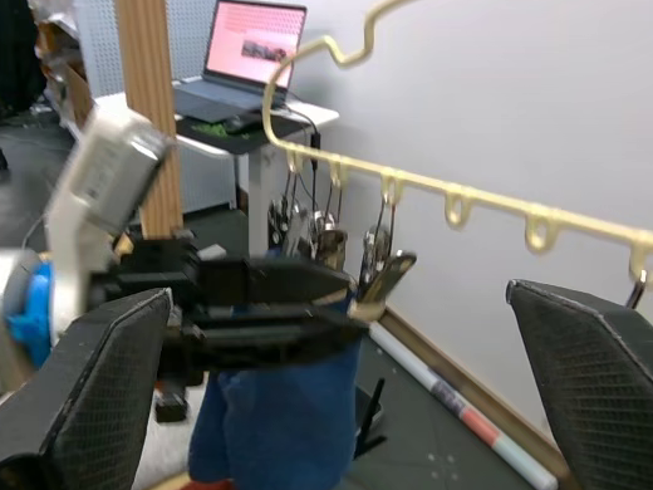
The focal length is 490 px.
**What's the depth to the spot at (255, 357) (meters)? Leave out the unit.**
0.183

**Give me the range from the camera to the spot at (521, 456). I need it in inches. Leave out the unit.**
41.8

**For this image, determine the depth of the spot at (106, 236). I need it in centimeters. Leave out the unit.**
18.2

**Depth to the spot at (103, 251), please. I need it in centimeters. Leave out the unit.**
18.5

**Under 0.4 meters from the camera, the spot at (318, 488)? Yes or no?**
yes

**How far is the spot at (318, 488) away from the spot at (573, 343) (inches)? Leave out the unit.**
10.1

